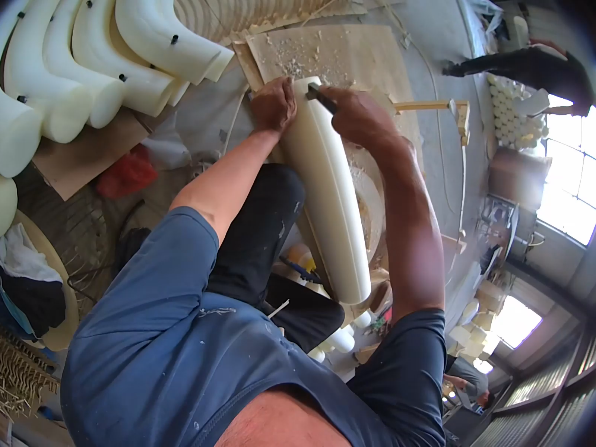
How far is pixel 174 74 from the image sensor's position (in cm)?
47.5

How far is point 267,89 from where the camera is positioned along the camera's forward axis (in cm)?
38.9

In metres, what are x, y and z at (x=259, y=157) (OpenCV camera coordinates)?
(-0.067, -0.120, 0.398)

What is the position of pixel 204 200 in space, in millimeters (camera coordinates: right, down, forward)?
(-127, -33, 296)

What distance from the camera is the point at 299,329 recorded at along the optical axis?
58.3cm

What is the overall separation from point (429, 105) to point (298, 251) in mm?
841

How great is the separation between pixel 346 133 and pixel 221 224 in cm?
22.0

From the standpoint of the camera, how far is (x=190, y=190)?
0.952 feet

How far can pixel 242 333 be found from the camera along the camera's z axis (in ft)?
0.802

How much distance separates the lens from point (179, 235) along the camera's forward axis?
226mm

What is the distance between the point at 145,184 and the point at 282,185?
60.8 cm

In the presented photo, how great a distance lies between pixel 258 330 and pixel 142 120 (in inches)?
32.08

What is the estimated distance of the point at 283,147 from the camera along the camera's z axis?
19.55 inches

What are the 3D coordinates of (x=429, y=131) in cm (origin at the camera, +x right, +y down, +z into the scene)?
(99.8, -69.4, 142.7)

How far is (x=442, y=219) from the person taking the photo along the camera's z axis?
6.297ft

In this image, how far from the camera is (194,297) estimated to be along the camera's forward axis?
0.696ft
